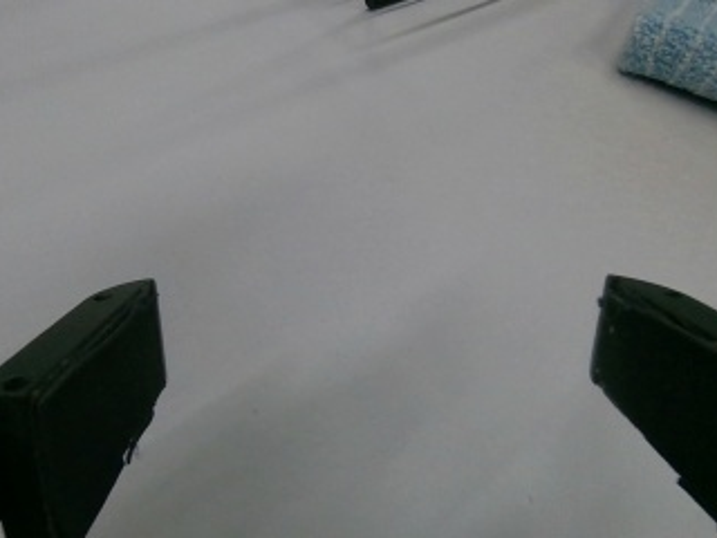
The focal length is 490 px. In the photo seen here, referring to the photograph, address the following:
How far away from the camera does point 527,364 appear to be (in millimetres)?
145

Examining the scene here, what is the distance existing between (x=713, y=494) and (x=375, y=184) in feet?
0.43

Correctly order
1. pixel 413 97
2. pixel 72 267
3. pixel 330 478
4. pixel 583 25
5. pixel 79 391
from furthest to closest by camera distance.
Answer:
pixel 583 25
pixel 413 97
pixel 72 267
pixel 330 478
pixel 79 391

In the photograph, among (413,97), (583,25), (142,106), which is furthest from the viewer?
(583,25)

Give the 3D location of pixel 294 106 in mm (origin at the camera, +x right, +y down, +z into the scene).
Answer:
(-27, -67, 199)

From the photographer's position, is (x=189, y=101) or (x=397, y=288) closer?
(x=397, y=288)

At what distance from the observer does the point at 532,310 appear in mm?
155

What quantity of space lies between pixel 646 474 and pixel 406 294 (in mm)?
78

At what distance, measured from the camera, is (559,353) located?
0.485 ft

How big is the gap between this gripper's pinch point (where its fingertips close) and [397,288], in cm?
4.2

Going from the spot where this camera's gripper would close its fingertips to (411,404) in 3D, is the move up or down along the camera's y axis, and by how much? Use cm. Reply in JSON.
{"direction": "down", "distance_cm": 2.9}

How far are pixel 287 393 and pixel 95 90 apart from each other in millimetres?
152

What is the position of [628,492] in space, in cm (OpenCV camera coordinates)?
(6.8, 5.7, 12.7)

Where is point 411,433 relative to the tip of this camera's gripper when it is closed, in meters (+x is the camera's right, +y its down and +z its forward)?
(0.011, 0.036, 0.015)

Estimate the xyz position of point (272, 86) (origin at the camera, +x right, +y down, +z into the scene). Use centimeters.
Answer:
(-3.7, -7.8, 20.5)

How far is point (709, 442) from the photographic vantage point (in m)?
0.07

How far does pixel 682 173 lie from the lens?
0.658ft

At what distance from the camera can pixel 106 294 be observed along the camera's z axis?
0.08 m

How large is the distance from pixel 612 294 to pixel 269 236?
104 millimetres

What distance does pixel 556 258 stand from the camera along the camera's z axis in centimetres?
16.8

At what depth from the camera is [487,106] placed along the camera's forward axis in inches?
8.35

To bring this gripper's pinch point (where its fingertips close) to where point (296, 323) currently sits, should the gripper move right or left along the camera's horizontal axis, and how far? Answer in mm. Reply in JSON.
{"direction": "left", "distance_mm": 21}

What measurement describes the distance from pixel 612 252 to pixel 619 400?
0.10 meters

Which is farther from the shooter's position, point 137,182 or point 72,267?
point 137,182

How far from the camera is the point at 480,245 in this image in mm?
168

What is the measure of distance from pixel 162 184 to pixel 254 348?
72 mm
